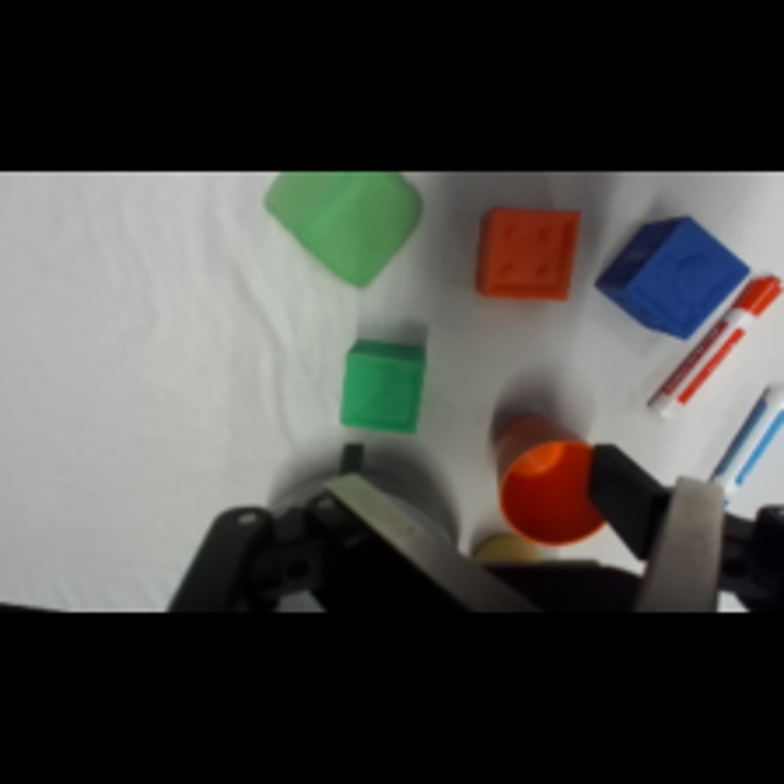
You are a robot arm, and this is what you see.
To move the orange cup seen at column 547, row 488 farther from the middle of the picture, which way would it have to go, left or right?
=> right
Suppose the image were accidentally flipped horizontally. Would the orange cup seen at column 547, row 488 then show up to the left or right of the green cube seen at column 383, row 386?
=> left
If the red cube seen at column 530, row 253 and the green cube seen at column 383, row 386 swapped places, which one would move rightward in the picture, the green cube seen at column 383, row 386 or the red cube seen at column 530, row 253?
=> the green cube
